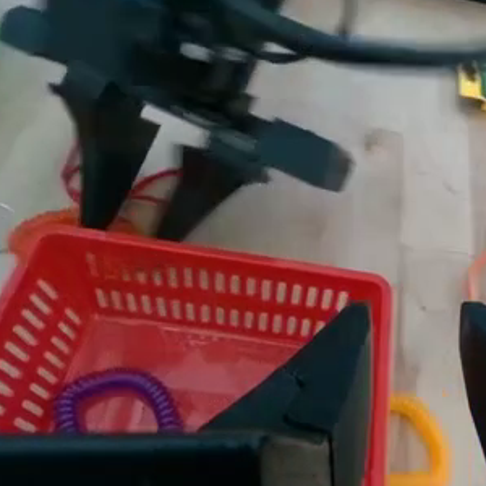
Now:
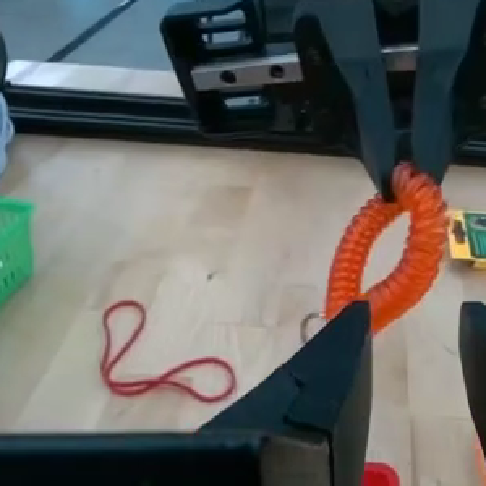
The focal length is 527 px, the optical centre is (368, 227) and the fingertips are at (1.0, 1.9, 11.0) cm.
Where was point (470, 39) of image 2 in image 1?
out of view
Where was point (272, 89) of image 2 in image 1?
out of view
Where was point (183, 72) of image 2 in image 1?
out of view
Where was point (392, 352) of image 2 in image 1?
[389, 181]
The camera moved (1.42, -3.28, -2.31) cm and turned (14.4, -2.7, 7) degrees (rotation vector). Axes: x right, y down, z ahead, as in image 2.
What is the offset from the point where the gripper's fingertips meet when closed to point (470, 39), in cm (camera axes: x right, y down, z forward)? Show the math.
In image 1: out of view, so can't triangulate
Estimated depth ≈ 17.2 cm
Right of the camera = (x − centre x) × depth / focal length = (470 − 368) × 17.2 / 527 = 3.3 cm
Down from the camera = (y − centre y) × depth / focal length = (39 − 227) × 17.2 / 527 = -6.1 cm
Offset = (right, down, depth) − fingertips = (3.3, -6.1, 17.2) − (1.0, 1.9, 11.0) = (2.3, -8.0, 6.2) cm
Between the fingers? no
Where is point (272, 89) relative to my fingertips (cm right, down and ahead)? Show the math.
In image 1: out of view, so can't triangulate
Estimated depth ≈ 21.8 cm
Right of the camera = (x − centre x) × depth / focal length = (272 − 368) × 21.8 / 527 = -4.0 cm
Down from the camera = (y − centre y) × depth / focal length = (89 − 227) × 21.8 / 527 = -5.7 cm
Offset = (right, down, depth) − fingertips = (-4.0, -5.7, 21.8) − (1.0, 1.9, 11.0) = (-5.0, -7.6, 10.8) cm
Between the fingers? no
